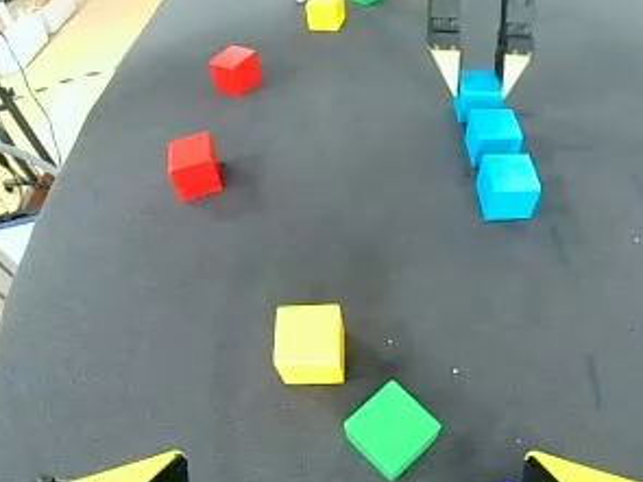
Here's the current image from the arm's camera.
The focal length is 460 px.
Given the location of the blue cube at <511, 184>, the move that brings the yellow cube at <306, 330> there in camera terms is 4.3 in right, 3.2 in up and 1.6 in forward.
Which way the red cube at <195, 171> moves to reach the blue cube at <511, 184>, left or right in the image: right.
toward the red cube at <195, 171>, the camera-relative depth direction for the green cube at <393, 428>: farther
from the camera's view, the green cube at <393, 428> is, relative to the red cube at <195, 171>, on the right.
